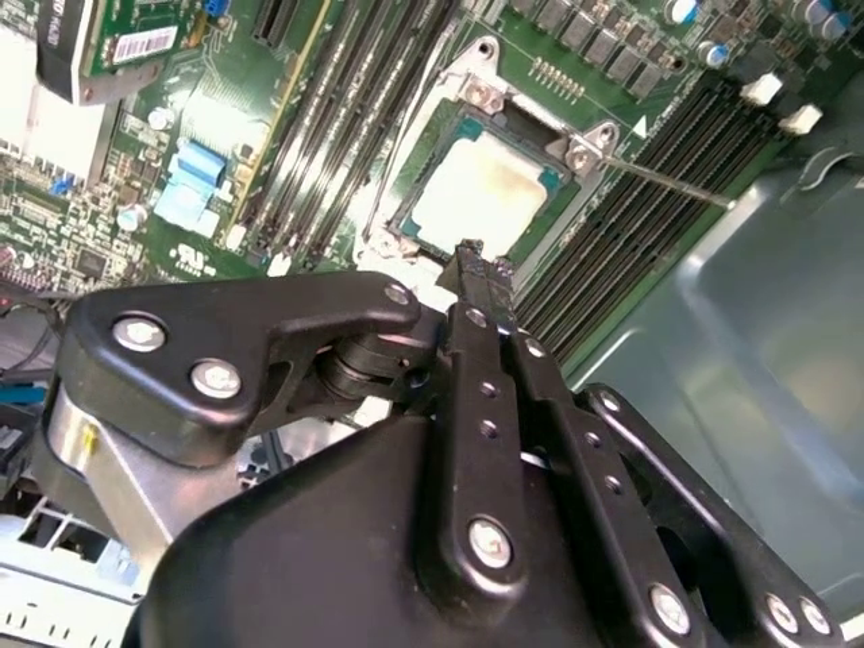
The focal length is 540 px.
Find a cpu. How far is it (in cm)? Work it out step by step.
Location: (479, 189)
Edges: (446, 251), (512, 153)
Span in pixels = √((512 − 446)² + (251 − 153)²) = 118 px
Physical span ≈ 4.6 cm
Depth = focal length × physical span / span in pixels = 540 × 4.6 / 118 = 21.1 cm
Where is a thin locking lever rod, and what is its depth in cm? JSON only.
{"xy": [667, 181], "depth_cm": 20.9}
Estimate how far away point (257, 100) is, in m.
0.198
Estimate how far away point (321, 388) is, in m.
0.109
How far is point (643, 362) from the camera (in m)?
0.228
